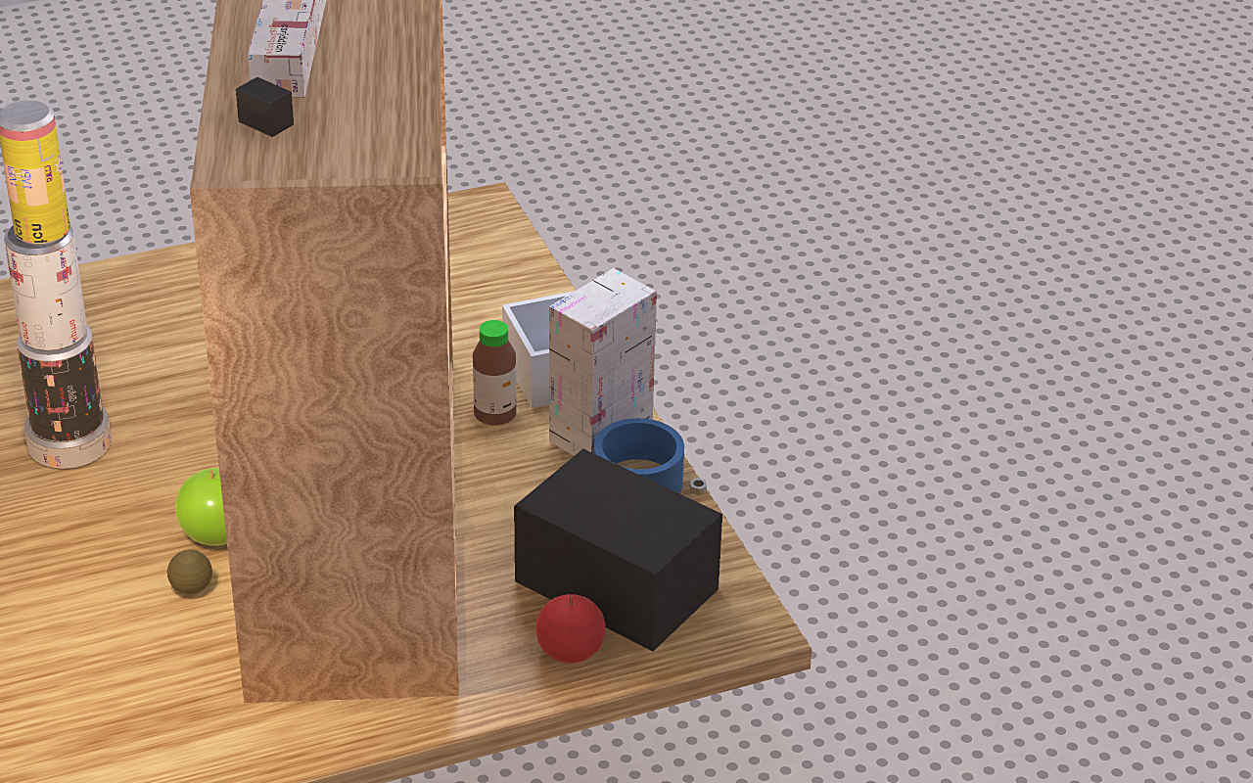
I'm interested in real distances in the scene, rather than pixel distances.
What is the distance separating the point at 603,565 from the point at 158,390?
0.604 metres

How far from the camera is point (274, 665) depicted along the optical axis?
220.4 centimetres

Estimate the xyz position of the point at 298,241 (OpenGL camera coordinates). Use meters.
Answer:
(-0.260, 0.119, -1.931)

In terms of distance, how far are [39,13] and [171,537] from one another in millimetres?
2717

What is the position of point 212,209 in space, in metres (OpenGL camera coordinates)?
(-0.324, 0.142, -1.908)

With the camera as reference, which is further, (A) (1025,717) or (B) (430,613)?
(A) (1025,717)

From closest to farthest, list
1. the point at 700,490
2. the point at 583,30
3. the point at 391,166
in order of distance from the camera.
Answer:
the point at 391,166 → the point at 700,490 → the point at 583,30

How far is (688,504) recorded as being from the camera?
7.598 feet

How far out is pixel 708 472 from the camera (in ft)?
12.298

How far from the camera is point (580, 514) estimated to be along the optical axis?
2301 mm

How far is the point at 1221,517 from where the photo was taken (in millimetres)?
3685

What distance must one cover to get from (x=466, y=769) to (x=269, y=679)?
3.469ft

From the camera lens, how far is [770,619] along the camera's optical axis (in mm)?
2334

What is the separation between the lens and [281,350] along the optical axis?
199.4cm

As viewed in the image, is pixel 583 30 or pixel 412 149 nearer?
pixel 412 149

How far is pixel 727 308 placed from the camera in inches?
161.32

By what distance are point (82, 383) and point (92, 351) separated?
1.29 inches
